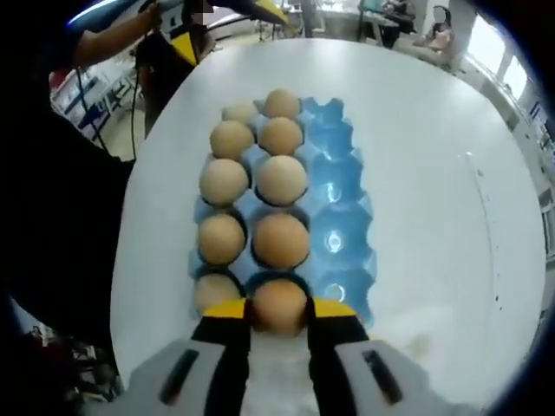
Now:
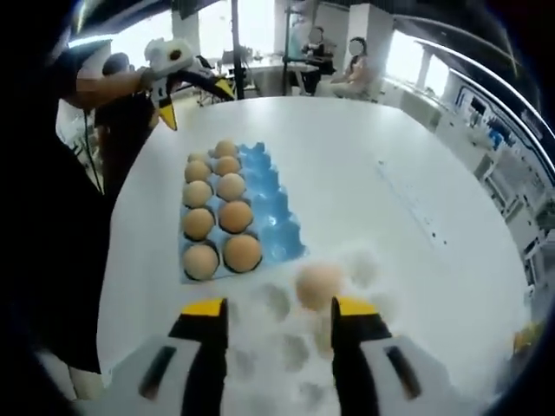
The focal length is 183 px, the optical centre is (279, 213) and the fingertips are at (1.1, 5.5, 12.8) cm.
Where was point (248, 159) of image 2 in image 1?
[316, 125]
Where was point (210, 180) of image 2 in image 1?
[248, 158]
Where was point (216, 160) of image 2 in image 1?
[265, 121]
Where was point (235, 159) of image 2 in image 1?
[295, 123]
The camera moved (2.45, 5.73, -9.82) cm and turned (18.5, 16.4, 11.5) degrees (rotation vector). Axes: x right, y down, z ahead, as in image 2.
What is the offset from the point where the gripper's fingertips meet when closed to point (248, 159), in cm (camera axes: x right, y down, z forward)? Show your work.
In image 1: (316, 125)
Lens distortion: too large to triangulate
Depth: about 29.1 cm
Right of the camera: about -5.2 cm
Down from the camera: about -8.8 cm
From the fingertips = (right, down, depth) - fingertips = (-5.2, -8.8, 29.1) - (1.1, 5.5, 12.8) = (-6.3, -14.3, 16.3) cm
Would closing now pinch that exact spot? no
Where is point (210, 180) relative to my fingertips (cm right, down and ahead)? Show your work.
In image 1: (248, 158)
Lens distortion: small
Without the rotation = (248, 158) rotated by (-18.5, -16.4, -11.5) degrees = (187, 229)
Disparity in y = 229 - 180 = 49 px
Pixels from centre = 229 - 213 = 16 px
Depth = (focal length * move down - pixels from centre * move ahead) / disparity = (183 * 5.73 - 16 * (-9.82)) / 49 = (1048.59 - (-157.12)) / 49 = 1205.71 / 49 = 24.6 cm
Right of the camera: about -10.0 cm
Down from the camera: about -4.7 cm
From the fingertips = (right, down, depth) - fingertips = (-10.0, -4.7, 24.6) - (1.1, 5.5, 12.8) = (-11.1, -10.2, 11.8) cm
Would closing now pinch that exact spot? no
